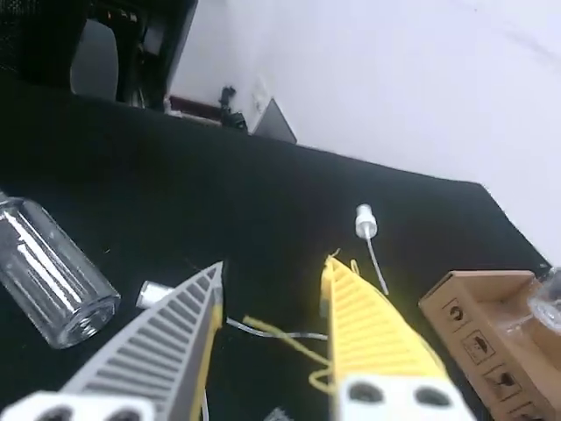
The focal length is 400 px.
The distance from the camera to point (150, 153) comes out to 39 cm.
From the lens, point (161, 122) is about 44 cm away.
Looking at point (161, 31) and point (232, 146), the camera sits closer to point (232, 146).
Of the pair point (423, 170) and point (357, 205), the one farther out is point (423, 170).
The distance between the lens and point (382, 67) is 102 cm.
